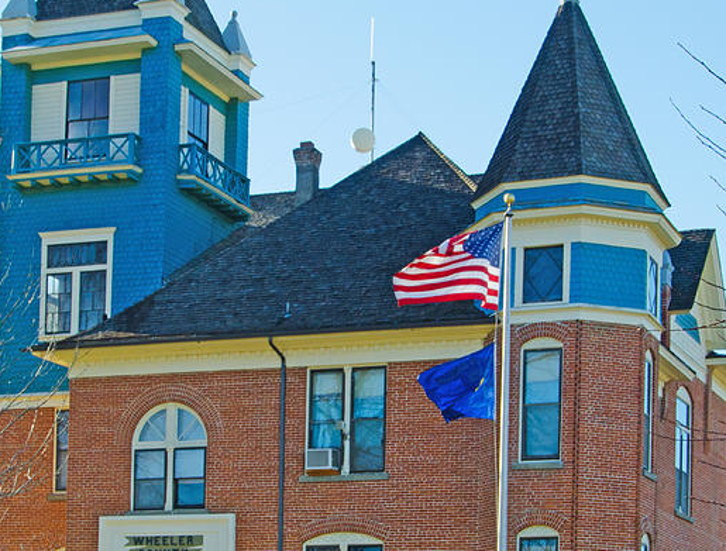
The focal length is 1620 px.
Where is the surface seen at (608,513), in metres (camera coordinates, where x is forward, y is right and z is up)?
(30.96, 4.71, -4.57)

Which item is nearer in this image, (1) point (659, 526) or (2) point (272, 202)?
(1) point (659, 526)

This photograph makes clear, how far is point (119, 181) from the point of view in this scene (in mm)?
38343

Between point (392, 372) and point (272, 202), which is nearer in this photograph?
point (392, 372)

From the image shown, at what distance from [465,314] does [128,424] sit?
809 cm

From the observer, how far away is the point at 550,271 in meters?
31.8

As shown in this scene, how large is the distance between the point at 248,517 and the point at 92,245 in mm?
8419

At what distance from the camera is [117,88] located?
38975 mm

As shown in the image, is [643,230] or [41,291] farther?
[41,291]

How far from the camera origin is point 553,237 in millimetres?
31775

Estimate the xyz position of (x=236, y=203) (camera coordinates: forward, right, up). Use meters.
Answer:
(40.54, -3.16, 1.79)

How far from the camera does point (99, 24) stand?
1539 inches

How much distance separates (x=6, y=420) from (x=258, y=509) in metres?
7.43

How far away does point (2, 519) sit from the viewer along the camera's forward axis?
125 feet

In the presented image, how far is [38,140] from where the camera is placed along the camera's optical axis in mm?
39253

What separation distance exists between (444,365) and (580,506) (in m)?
5.81

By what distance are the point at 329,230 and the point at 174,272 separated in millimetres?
4029

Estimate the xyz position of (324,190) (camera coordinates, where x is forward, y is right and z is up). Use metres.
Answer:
(38.19, -0.89, 1.98)

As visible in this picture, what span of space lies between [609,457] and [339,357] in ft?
20.1

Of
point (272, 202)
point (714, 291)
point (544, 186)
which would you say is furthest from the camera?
point (272, 202)

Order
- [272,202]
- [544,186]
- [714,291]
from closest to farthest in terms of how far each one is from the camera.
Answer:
1. [544,186]
2. [714,291]
3. [272,202]

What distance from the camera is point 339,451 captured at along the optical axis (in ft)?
109

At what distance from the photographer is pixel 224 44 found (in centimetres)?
4204
